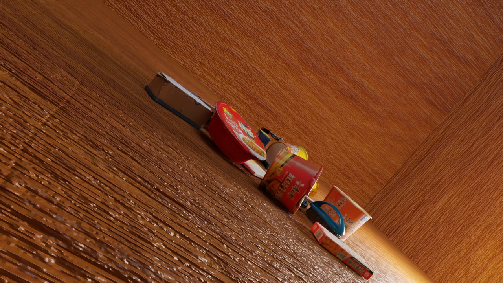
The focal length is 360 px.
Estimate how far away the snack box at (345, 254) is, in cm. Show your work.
Edges: (311, 227), (372, 275)
Physical size ~ 18.3 cm
Size in pixels = sqrt((372 - 311)**2 + (275 - 227)**2) = 78 px
Depth = focal length * physical size / size in pixels = 360 * 18.3 / 78 = 84.5 cm
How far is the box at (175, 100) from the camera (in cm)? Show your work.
Edges: (151, 81), (207, 121)
Physical size ~ 17.8 cm
Size in pixels = sqrt((207 - 151)**2 + (121 - 81)**2) = 69 px
Depth = focal length * physical size / size in pixels = 360 * 17.8 / 69 = 92.9 cm
